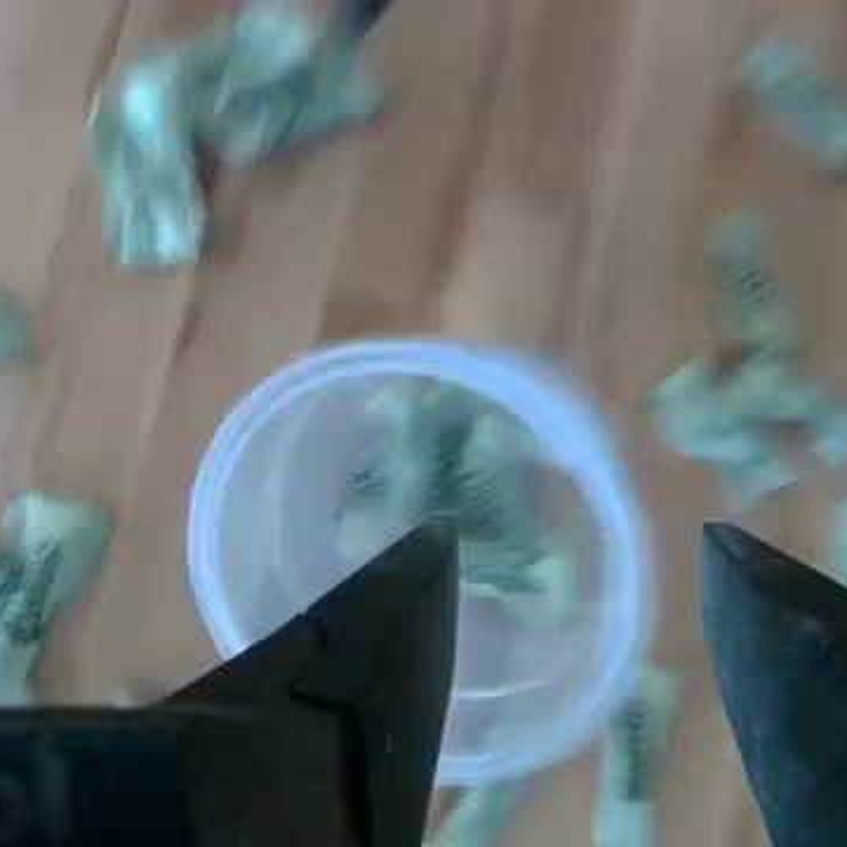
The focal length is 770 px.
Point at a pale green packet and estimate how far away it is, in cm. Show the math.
Pixel: (634, 744)
Opposite edges: (600, 751), (660, 762)
Size in the image = √((660 − 600)² + (762 − 751)²) = 61 px
Actual size ≈ 2.2 cm
Distance from the camera = focal length × actual size / size in the image = 770 × 2.2 / 61 = 27.8 cm
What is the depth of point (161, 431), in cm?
25.2
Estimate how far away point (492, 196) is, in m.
0.288
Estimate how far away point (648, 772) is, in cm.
26.4
